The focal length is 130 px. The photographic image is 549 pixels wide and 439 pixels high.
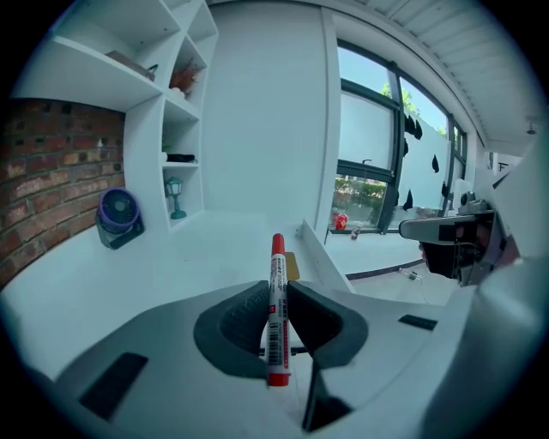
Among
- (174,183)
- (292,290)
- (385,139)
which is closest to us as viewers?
(292,290)

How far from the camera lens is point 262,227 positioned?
0.522 metres

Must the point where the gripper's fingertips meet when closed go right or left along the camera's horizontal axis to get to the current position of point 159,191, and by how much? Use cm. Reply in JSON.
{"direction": "left", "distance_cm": 41.8}

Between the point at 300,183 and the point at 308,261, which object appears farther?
the point at 300,183

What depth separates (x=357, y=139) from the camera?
0.984m

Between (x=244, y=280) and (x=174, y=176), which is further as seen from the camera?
(x=174, y=176)

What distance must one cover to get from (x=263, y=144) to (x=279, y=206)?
397mm

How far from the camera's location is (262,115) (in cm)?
64.2

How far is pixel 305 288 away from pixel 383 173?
1.545 metres

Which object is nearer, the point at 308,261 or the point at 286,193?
the point at 308,261

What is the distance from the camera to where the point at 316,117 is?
68.5cm

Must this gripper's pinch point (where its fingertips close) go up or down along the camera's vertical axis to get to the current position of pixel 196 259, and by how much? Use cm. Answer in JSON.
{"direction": "down", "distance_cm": 5.4}

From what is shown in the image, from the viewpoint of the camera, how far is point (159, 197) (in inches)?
14.21

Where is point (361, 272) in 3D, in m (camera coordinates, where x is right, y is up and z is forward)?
(0.879, -0.566, 1.148)

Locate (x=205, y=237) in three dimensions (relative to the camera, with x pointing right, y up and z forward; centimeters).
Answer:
(-24.2, -6.8, 40.3)

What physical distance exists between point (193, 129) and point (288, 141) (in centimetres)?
53.5

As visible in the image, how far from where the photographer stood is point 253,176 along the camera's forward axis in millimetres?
756

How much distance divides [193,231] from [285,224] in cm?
43.6

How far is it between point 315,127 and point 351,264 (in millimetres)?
1188

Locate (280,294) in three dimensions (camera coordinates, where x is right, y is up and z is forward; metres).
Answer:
(0.003, -0.063, 0.098)

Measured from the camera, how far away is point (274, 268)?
0.115 metres

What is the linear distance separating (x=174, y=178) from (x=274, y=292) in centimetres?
60.8

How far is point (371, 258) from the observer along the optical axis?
3.597ft

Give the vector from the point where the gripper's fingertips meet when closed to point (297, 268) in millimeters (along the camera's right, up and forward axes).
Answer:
(66, -132, 338)

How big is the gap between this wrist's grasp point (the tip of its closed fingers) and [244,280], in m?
0.178

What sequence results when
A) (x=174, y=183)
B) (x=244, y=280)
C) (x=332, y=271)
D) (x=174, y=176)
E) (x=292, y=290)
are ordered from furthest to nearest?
1. (x=174, y=176)
2. (x=174, y=183)
3. (x=332, y=271)
4. (x=244, y=280)
5. (x=292, y=290)

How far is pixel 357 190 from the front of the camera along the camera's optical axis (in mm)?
1210
